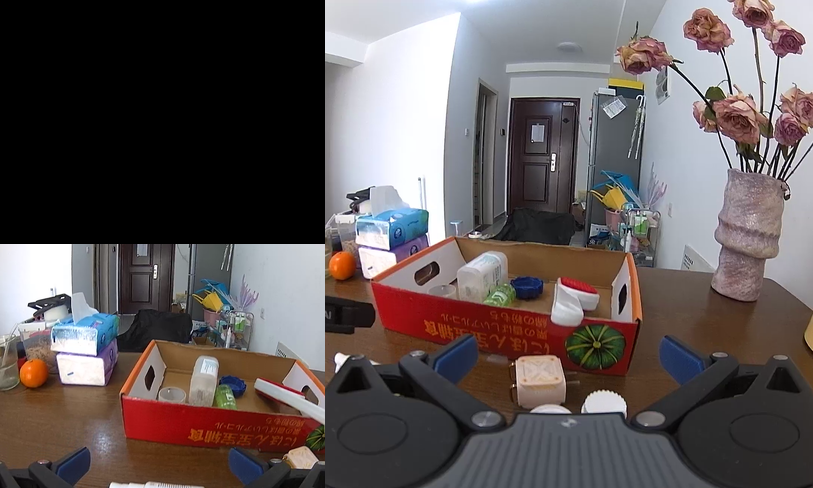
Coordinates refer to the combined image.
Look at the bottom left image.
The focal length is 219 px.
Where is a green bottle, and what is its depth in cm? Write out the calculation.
Pixel: (225, 396)
Edges: (215, 394), (235, 397)
Size in the image = sqrt((235 - 215)^2 + (397 - 394)^2) = 20 px
Real size: about 3.3 cm
Depth = focal length * real size / size in the image = 219 * 3.3 / 20 = 36.1 cm
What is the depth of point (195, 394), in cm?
34.9
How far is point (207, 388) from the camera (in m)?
0.34
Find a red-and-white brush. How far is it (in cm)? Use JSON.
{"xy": [292, 398], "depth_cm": 27.6}
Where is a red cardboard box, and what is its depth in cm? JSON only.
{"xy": [219, 430], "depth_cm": 26.3}
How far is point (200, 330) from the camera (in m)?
2.62
